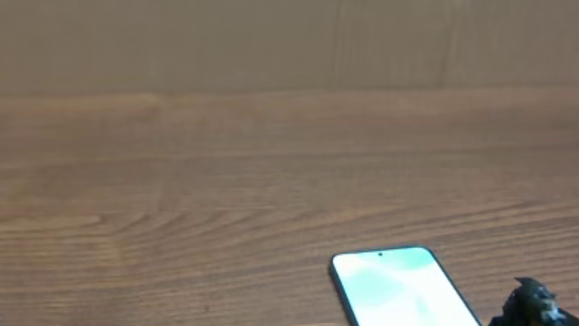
Comparing the point at (539,205) and the point at (219,281), the smaller distance from the camera belongs to the point at (219,281).
Comparing the point at (113,200) and the point at (336,307), the smaller distance from the camera belongs to the point at (336,307).
Comparing the point at (443,164) and the point at (233,57), the smaller distance from the camera belongs to the point at (443,164).
